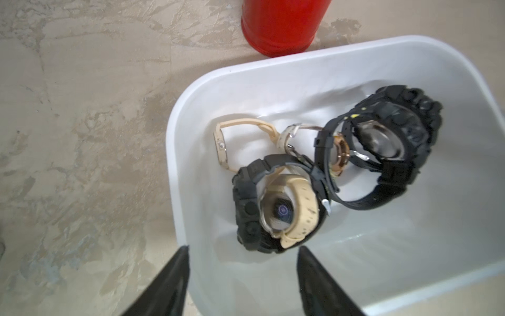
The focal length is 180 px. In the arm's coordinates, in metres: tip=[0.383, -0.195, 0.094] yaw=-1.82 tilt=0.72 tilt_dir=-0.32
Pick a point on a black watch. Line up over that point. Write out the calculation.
Black watch: at (393, 122)
Where the gripper would land: (242, 242)
Error right in the image: about 0.114 m
Error up in the image: about 0.079 m
Image right, in the arm's axes = (cos(yaw), sin(yaw)) = (cos(-1.82), sin(-1.82)) = (-0.247, -0.969)
Image up, in the arm's axes = (-sin(yaw), cos(yaw)) = (0.969, -0.247)
Move = error right * image right + error up * image up = 0.114 * (-0.247, -0.969) + 0.079 * (0.969, -0.247) = (0.048, -0.130) m
New position = tip + move = (0.383, -0.195) + (0.048, -0.130) = (0.431, -0.325) m
Distance to move = sqrt(0.048^2 + (-0.130)^2) = 0.139 m
Lined up already (within 0.02 m)? 0.139 >= 0.02, so no
